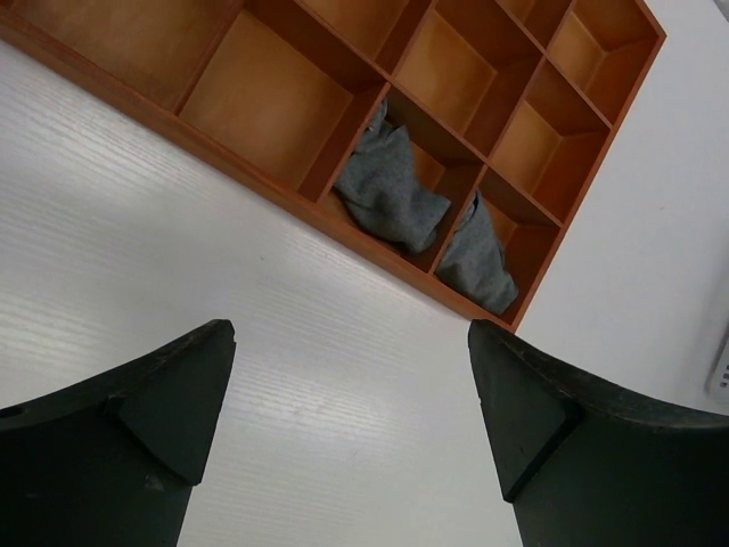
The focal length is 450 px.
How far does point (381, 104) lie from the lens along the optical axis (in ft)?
0.85

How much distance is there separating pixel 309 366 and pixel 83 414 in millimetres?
237

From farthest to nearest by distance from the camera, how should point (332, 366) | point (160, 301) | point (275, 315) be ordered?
point (332, 366) > point (275, 315) > point (160, 301)

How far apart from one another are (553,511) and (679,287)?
19.43 inches

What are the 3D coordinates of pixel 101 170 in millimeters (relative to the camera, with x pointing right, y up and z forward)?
(-143, 59, 237)

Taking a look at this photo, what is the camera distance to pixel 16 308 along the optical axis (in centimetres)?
23.2

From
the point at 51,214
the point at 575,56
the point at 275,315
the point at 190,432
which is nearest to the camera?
the point at 190,432

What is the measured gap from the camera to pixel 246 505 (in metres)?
0.30

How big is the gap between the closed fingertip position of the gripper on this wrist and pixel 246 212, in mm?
152

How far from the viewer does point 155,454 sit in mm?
95

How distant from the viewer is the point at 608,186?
0.41m

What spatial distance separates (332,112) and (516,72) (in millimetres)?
133

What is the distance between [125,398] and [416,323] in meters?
0.27

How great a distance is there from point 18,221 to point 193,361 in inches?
7.15

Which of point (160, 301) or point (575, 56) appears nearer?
point (160, 301)

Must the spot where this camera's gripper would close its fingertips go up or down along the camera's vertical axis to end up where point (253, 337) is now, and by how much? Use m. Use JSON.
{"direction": "down", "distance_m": 0.021}

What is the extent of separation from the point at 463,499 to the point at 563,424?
1.170ft

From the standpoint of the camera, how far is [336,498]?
335mm

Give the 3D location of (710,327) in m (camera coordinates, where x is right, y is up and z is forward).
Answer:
(0.398, -0.055, 0.512)

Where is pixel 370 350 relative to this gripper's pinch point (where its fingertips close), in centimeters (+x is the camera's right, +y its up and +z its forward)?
(0.8, -3.5, 17.7)

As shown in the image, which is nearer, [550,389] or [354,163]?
[550,389]

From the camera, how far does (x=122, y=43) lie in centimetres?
22.7

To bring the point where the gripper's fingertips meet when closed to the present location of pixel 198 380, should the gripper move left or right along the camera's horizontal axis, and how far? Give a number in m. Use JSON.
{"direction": "left", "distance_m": 0.039}

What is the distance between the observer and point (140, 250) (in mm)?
252

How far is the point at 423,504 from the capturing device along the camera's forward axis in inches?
14.66

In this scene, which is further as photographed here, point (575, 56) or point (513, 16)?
point (575, 56)

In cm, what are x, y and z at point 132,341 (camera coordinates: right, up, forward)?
(-13.7, -3.6, 25.8)
